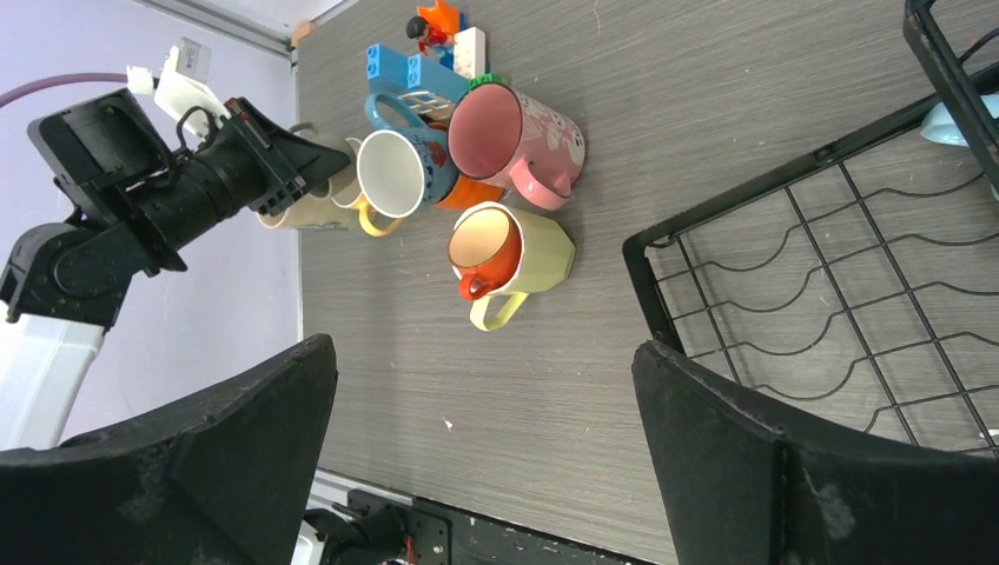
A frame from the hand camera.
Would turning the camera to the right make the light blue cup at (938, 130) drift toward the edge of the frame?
no
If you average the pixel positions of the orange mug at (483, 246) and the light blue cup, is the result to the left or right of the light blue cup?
left
